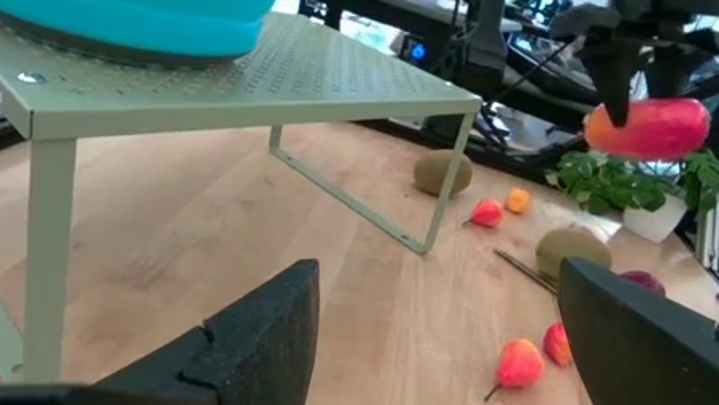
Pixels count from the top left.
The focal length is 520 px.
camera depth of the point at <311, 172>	56.2 cm
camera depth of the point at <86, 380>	27.4 cm
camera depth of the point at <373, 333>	36.4 cm
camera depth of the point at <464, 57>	69.6 cm
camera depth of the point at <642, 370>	7.5 cm
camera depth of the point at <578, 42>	45.9 cm
